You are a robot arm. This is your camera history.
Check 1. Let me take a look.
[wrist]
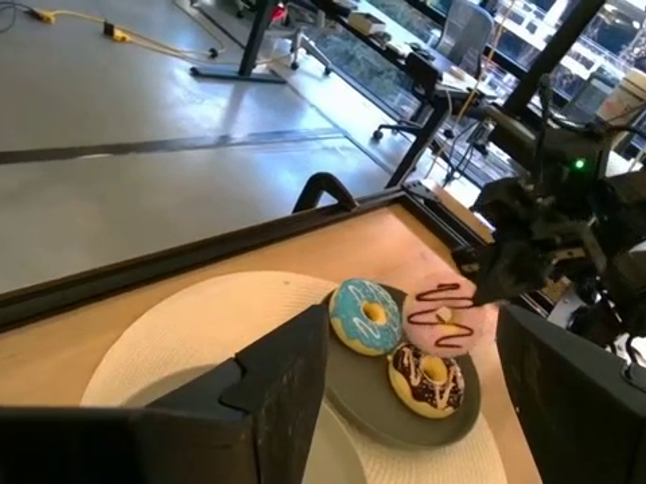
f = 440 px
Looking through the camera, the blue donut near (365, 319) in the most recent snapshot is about 434mm away.
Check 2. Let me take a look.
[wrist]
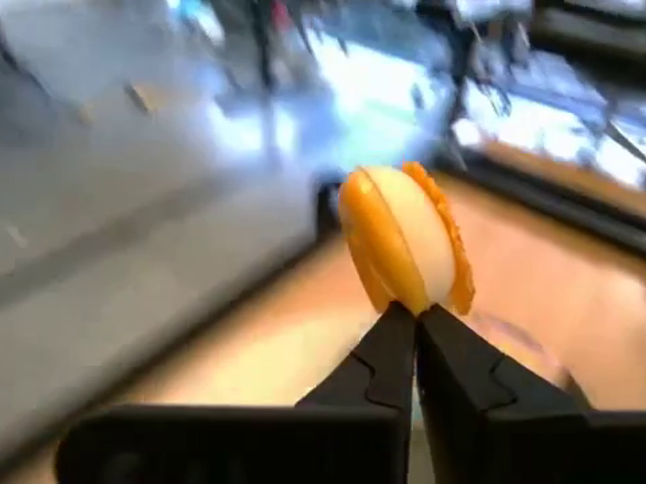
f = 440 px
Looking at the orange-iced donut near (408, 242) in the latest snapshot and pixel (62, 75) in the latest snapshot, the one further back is pixel (62, 75) in the latest snapshot.
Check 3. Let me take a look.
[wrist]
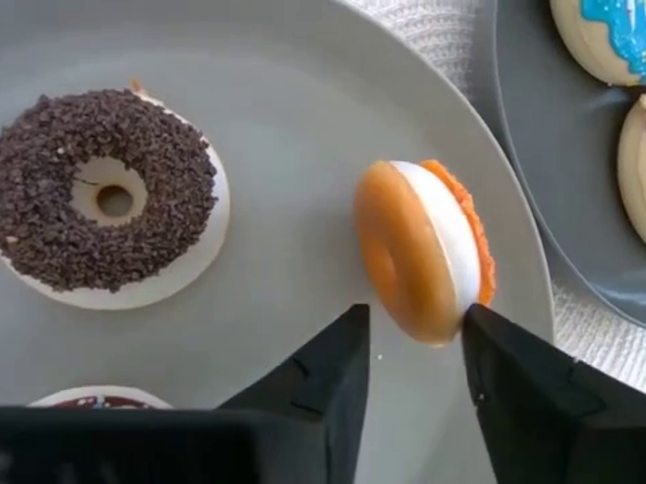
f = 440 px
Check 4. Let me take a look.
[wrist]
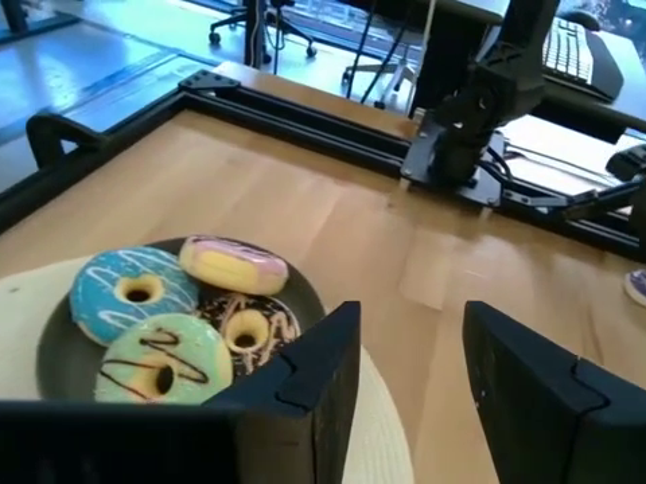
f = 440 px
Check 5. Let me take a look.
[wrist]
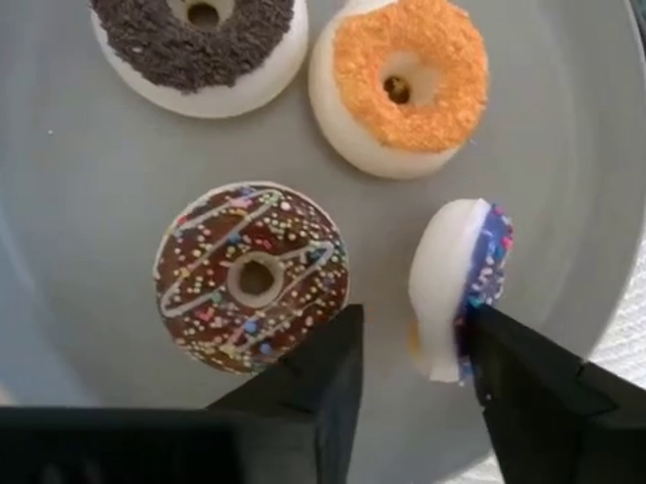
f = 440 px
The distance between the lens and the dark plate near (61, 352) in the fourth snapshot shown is 307mm.
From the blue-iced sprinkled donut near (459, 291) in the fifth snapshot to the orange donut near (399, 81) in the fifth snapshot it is 59mm.
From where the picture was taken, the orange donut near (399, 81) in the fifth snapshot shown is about 117mm away.
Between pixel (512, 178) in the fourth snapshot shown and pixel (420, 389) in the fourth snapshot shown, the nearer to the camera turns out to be pixel (420, 389) in the fourth snapshot shown.
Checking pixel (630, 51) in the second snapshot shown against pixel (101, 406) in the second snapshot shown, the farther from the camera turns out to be pixel (630, 51) in the second snapshot shown.
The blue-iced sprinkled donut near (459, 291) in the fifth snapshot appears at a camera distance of 95mm.
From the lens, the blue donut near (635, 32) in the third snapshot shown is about 153mm away.
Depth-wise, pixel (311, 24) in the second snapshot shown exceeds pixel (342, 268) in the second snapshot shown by 3080mm.
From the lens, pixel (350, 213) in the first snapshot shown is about 618mm away.
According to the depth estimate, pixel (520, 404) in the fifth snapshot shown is 71mm from the camera.
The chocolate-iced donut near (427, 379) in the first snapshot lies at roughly 416mm from the camera.
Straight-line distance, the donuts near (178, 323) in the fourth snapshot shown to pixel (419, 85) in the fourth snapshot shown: 664mm.
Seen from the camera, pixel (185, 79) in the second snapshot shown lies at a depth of 3200mm.
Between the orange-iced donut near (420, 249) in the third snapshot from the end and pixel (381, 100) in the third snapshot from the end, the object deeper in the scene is pixel (381, 100) in the third snapshot from the end.
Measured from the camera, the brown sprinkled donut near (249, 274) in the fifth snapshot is 110mm away.
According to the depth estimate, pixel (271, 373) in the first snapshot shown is 67mm from the camera.
